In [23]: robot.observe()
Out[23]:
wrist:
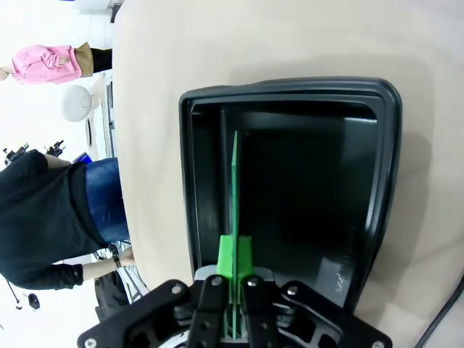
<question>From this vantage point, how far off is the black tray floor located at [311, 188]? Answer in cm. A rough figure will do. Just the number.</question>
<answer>14</answer>
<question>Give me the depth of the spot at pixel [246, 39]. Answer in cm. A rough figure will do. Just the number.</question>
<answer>16</answer>
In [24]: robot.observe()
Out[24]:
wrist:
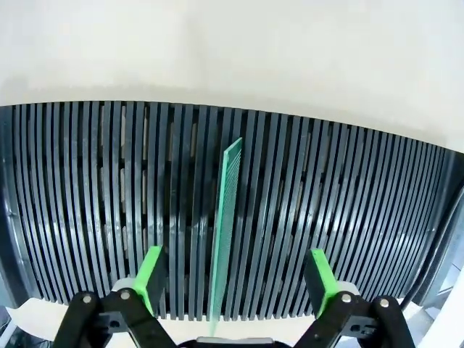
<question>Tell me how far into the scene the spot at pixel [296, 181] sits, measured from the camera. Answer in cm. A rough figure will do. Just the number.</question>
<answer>18</answer>
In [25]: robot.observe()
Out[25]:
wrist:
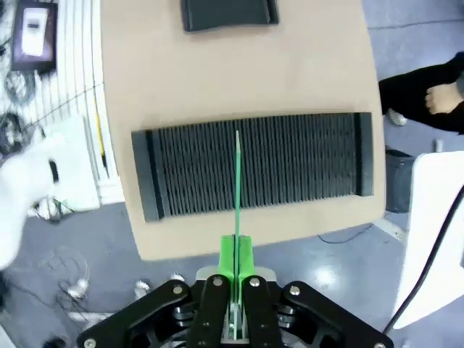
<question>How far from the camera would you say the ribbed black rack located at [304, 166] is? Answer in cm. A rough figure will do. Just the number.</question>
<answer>51</answer>
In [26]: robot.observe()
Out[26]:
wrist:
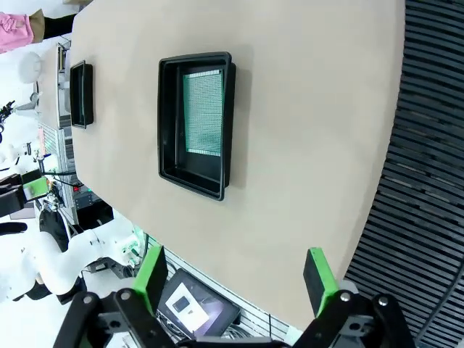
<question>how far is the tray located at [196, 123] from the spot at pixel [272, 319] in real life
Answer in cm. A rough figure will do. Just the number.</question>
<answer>48</answer>
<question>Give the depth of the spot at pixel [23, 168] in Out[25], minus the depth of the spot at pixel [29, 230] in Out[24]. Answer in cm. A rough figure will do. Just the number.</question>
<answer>22</answer>
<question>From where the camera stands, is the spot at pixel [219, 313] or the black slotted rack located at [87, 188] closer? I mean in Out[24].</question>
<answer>black slotted rack located at [87, 188]</answer>
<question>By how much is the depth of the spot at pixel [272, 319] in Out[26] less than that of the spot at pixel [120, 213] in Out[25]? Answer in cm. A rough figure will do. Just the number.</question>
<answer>87</answer>
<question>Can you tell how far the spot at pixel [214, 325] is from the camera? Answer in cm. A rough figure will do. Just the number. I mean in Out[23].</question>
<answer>8</answer>
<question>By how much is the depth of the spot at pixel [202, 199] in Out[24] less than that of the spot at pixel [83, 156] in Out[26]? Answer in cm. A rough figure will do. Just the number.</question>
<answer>57</answer>
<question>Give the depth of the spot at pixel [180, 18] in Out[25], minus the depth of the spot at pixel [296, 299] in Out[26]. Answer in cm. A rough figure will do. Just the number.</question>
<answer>12</answer>
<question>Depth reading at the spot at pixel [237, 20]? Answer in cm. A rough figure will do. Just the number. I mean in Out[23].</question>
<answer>16</answer>
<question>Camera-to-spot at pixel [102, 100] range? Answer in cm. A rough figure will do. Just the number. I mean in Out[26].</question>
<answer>57</answer>
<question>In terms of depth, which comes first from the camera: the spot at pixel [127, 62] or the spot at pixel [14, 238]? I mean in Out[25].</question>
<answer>spot at pixel [14, 238]</answer>
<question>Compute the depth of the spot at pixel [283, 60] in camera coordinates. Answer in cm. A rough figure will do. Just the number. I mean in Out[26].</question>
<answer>26</answer>
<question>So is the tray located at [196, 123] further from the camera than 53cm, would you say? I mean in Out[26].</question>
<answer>No.</answer>
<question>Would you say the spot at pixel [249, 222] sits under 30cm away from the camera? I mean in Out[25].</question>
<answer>No.</answer>
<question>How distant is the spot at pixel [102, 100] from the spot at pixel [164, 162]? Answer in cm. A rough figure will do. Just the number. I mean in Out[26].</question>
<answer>32</answer>
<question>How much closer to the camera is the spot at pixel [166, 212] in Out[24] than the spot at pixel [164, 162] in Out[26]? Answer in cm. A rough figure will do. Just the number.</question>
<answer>23</answer>
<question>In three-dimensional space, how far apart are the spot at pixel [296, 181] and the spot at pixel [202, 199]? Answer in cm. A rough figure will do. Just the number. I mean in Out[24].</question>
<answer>7</answer>
